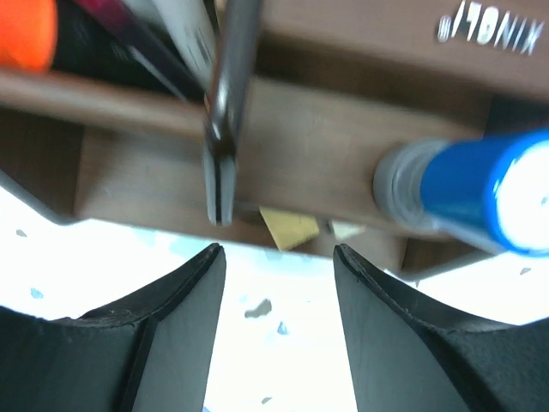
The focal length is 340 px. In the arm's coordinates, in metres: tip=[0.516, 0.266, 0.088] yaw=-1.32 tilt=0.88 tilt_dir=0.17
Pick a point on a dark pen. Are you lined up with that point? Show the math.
Dark pen: pixel (225, 129)
Going straight down, the gripper lands at: (275, 247)
Offset right in the picture ≈ -0.018 m
Offset up in the picture ≈ 0.036 m
Picture right, in the arm's axes = (cos(yaw), sin(yaw)) = (cos(-1.32), sin(-1.32)) = (0.248, -0.969)
Picture up, in the arm's axes = (-sin(yaw), cos(yaw)) = (0.969, 0.248)
Move = offset right * picture right + offset up * picture up = -0.018 * (0.248, -0.969) + 0.036 * (0.969, 0.248) = (0.030, 0.026) m
New position = tip + move = (0.516, 0.266) + (0.030, 0.026) = (0.546, 0.292) m
Distance to move = sqrt(0.030^2 + 0.026^2) = 0.040 m
Lined up (within 0.02 m)? 0.040 >= 0.02, so no
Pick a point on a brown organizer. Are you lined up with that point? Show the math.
Brown organizer: pixel (343, 163)
Going straight down, the gripper lands at: (275, 247)
Offset right in the picture ≈ 0.023 m
Offset up in the picture ≈ 0.036 m
Picture right, in the arm's axes = (cos(yaw), sin(yaw)) = (cos(-1.32), sin(-1.32)) = (0.248, -0.969)
Picture up, in the arm's axes = (-sin(yaw), cos(yaw)) = (0.969, 0.248)
Move = offset right * picture right + offset up * picture up = 0.023 * (0.248, -0.969) + 0.036 * (0.969, 0.248) = (0.041, -0.013) m
New position = tip + move = (0.516, 0.266) + (0.041, -0.013) = (0.557, 0.253) m
Distance to move = sqrt(0.041^2 + (-0.013)^2) = 0.043 m
Lined up (within 0.02 m)? 0.043 >= 0.02, so no
